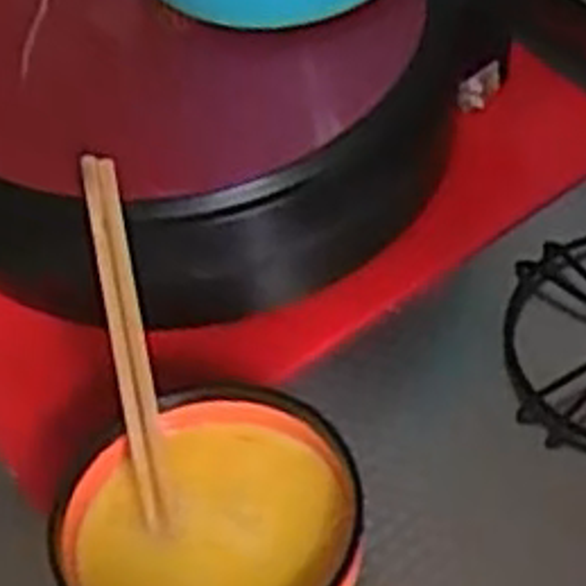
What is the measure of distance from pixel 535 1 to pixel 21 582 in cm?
45.4

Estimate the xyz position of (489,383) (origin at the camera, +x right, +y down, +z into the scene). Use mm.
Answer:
(106, 49, 706)

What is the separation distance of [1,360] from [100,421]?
87 millimetres

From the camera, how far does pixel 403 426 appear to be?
2.285 feet

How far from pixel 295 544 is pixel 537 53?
1.229 ft

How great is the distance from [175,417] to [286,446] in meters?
0.057

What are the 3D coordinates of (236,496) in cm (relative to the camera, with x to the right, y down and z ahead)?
(-2.6, 9.7, 63.7)

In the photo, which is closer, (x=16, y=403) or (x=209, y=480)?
(x=209, y=480)

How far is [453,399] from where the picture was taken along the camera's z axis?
70.2 centimetres

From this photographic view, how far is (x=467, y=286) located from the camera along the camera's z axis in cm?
75.0

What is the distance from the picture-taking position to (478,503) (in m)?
0.671

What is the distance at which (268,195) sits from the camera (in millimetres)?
669

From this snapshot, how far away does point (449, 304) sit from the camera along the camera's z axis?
2.452 feet

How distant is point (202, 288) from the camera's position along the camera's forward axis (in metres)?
0.693

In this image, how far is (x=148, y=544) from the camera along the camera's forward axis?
2.046 ft

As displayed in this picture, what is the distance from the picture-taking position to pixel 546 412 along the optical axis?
68.7 centimetres

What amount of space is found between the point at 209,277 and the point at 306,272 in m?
0.055

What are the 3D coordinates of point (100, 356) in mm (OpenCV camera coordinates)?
(-100, 33, 712)

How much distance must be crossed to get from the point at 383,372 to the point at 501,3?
262 mm
